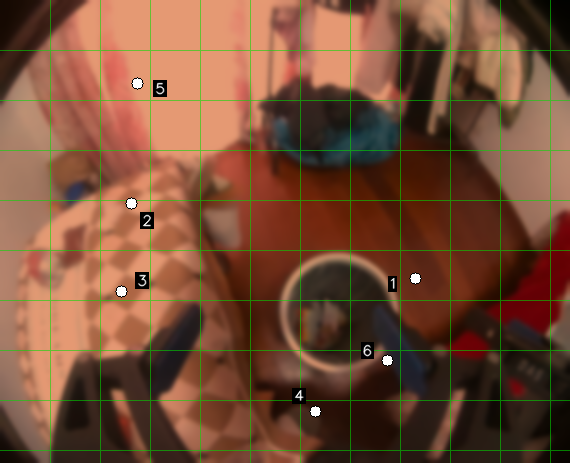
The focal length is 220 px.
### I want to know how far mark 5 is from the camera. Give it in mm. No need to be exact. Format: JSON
{"value_mm": 532}

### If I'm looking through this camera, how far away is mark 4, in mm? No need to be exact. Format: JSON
{"value_mm": 515}

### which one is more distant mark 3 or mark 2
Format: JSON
{"value": "mark 2"}

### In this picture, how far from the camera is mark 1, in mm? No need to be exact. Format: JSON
{"value_mm": 726}

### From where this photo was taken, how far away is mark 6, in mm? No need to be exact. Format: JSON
{"value_mm": 590}

